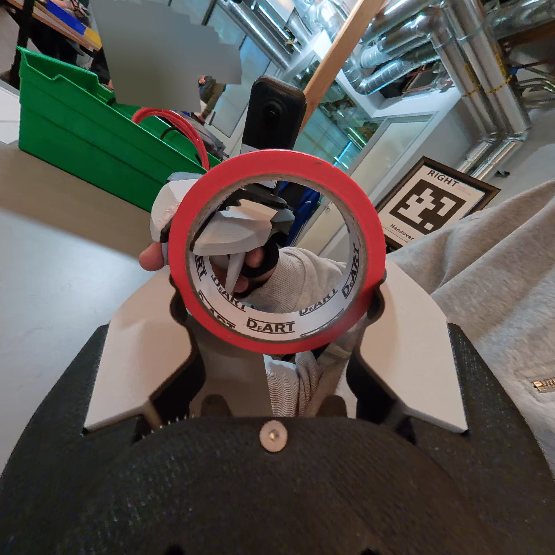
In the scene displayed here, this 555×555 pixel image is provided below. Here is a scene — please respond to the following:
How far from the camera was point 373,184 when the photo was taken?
10.596 ft

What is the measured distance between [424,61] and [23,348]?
12.315 ft

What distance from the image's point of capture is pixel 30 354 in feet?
0.440

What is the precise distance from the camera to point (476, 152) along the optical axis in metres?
2.502

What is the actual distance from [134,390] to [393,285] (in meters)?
0.101

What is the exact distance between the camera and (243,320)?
12.8 centimetres

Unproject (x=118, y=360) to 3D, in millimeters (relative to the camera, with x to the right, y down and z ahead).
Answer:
(-48, 25, 71)

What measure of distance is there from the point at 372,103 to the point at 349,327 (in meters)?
4.830

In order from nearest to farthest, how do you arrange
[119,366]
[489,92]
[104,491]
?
[104,491], [119,366], [489,92]

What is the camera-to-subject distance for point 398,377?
0.065 m

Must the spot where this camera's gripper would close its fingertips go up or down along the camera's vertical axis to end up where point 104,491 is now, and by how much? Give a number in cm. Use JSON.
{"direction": "down", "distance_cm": 4.9}

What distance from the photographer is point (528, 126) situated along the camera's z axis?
2183mm

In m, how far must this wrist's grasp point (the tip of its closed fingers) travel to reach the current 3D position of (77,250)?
0.195

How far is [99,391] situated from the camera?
0.205ft

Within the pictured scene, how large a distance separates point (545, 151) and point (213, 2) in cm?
342.0

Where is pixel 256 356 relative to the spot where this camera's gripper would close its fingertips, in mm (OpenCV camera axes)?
(-21, 94, 105)

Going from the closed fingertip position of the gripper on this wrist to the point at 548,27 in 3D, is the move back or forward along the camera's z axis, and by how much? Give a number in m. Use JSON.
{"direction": "forward", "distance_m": 1.671}

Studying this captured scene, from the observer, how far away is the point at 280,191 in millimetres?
2441

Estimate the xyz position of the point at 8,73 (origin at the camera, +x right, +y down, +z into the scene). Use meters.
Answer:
(-2.302, -1.745, 1.993)

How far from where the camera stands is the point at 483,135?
2501 millimetres

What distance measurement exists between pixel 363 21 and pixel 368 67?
1334 mm

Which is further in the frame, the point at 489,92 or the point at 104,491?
the point at 489,92

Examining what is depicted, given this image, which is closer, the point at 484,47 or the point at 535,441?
the point at 535,441

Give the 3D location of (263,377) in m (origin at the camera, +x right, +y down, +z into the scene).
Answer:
(-0.014, 0.099, 0.231)

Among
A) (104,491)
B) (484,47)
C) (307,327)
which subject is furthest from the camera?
(484,47)

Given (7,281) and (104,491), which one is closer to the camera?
(104,491)

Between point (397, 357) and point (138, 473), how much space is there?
70 mm
